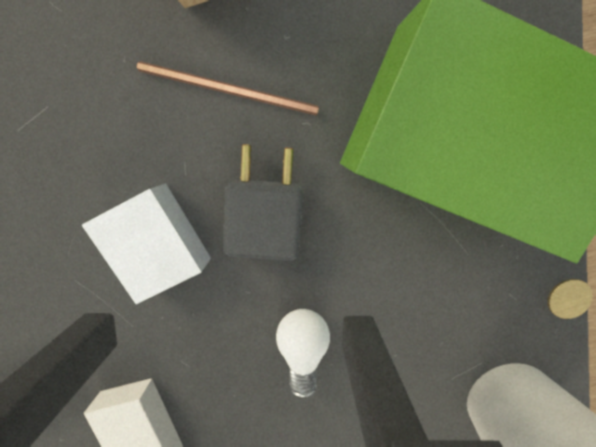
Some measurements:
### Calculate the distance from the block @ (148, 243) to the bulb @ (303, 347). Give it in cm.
Approx. 8.5 cm

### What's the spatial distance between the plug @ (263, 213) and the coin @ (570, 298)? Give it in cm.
Approx. 16.6 cm

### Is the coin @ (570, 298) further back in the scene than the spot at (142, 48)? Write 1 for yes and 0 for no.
1

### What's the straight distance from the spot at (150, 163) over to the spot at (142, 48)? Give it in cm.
Approx. 5.0 cm

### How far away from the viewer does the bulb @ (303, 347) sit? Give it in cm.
Approx. 15.7 cm

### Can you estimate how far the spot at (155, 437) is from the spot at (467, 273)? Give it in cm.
Approx. 18.6 cm

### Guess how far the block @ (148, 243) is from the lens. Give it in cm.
Approx. 15.2 cm

